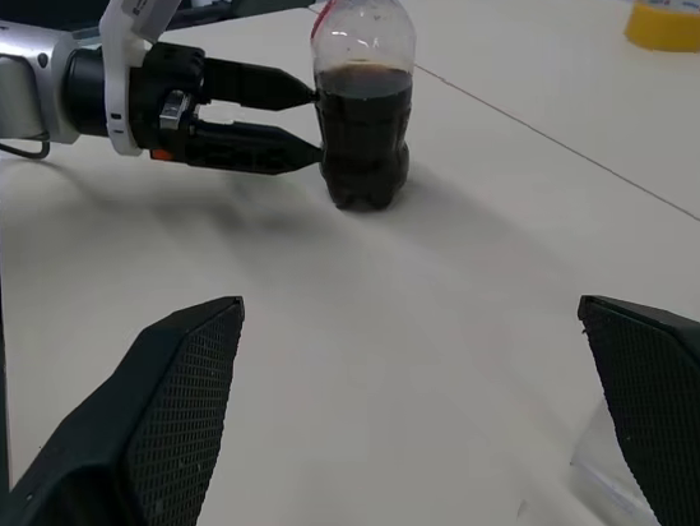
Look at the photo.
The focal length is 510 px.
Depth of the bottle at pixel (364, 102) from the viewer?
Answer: ~28.6 cm
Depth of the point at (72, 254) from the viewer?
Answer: ~31.3 cm
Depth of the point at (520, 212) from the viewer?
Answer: ~33.8 cm
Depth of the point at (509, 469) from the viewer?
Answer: ~20.5 cm
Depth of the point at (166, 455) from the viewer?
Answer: ~6.6 cm
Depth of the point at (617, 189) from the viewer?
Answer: ~35.5 cm
